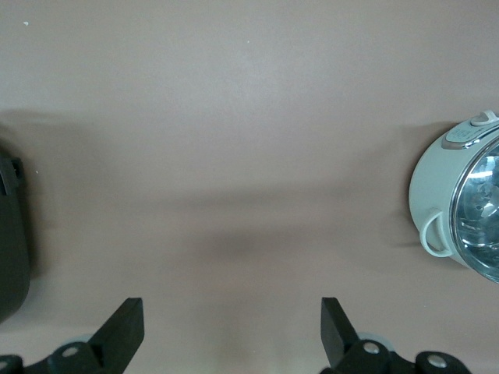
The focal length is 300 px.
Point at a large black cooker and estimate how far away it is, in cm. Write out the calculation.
Pixel: (12, 234)
Opposite edges: (14, 159), (14, 312)
Apparent span = 312 - 159 = 153 px
Physical span ≈ 26.1 cm
Depth = focal length * physical span / apparent span = 300 * 26.1 / 153 = 51.2 cm
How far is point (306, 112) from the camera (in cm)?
50.9
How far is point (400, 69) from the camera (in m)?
0.50
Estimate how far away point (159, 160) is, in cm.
52.4
